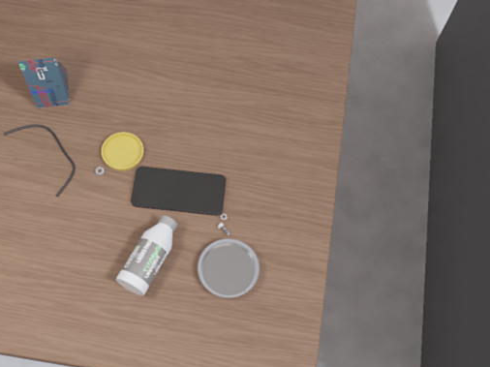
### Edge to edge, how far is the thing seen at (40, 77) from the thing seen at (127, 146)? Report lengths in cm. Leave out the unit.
10

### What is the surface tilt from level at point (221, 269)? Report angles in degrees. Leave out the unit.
0

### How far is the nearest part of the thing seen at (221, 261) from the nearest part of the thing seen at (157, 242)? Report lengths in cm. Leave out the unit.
5

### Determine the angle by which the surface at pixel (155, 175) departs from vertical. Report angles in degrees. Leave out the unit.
90

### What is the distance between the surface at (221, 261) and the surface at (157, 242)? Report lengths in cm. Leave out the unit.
11

